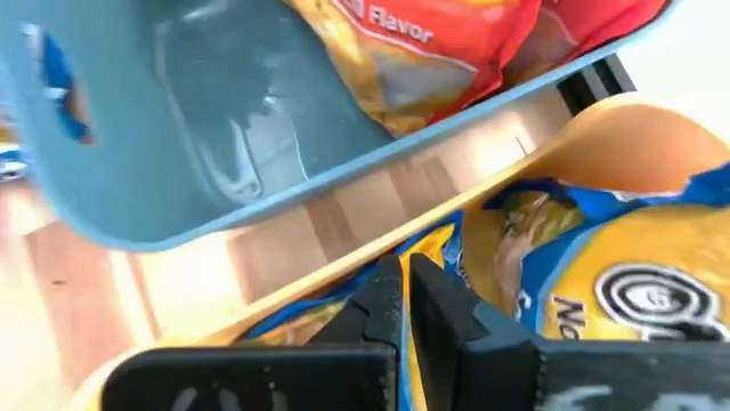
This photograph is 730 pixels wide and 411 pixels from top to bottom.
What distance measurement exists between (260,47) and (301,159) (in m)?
0.064

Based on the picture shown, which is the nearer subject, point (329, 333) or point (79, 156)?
point (329, 333)

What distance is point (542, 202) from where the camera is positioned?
138 millimetres

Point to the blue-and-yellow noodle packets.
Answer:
(617, 284)

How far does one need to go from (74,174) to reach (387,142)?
0.125 meters

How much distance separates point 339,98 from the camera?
0.188 metres

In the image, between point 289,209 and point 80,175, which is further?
point 289,209

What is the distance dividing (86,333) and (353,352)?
0.661ft

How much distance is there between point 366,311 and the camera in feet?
0.226

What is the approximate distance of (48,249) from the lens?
0.181 meters

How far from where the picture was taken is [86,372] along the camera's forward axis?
0.567ft

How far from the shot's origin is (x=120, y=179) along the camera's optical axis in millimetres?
130

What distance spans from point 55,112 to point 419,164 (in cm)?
14.2

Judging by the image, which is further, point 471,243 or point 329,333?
point 471,243

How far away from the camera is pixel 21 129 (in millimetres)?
103

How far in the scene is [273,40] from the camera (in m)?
0.192

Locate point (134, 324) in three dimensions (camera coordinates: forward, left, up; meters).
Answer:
(0.176, 0.115, -0.057)

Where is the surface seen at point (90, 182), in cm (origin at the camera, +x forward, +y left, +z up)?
(11.6, 9.0, 0.7)
